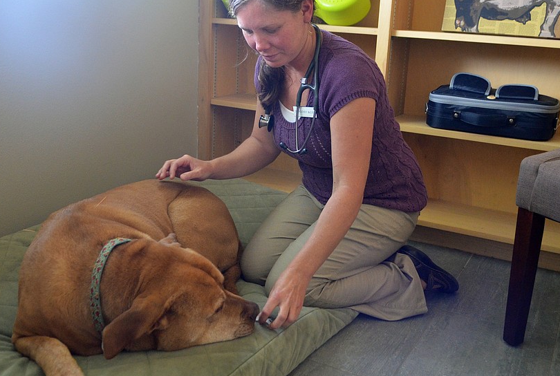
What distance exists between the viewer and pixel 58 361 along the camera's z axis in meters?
1.33

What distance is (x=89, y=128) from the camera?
2328 mm

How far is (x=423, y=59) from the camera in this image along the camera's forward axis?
268 cm

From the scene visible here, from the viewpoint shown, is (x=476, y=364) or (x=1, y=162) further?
(x=1, y=162)

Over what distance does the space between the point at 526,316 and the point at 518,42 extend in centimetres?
104

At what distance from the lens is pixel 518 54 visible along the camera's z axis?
2493 mm

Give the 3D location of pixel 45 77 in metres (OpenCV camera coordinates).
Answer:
(-0.84, -0.40, 2.11)

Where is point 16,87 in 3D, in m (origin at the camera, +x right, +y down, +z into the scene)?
(-0.90, -0.35, 2.02)

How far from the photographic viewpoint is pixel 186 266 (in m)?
1.34

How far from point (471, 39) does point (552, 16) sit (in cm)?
33

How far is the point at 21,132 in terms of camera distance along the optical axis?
2063 mm

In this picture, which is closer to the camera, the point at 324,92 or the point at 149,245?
the point at 149,245

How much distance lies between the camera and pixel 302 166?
80.8 inches

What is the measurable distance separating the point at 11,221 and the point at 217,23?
133 cm

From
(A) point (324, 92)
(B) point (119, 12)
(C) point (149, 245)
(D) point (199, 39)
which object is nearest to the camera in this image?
(C) point (149, 245)

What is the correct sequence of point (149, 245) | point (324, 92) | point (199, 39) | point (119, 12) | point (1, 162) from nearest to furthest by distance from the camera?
point (149, 245) → point (324, 92) → point (1, 162) → point (119, 12) → point (199, 39)

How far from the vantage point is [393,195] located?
1.89m

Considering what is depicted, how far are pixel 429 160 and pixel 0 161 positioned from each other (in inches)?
72.0

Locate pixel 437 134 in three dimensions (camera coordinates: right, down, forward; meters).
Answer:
(0.64, -0.22, 2.36)

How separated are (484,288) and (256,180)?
1.25 metres

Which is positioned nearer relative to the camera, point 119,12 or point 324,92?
point 324,92

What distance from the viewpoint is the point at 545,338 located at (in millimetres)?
1829

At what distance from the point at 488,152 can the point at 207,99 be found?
1356 millimetres
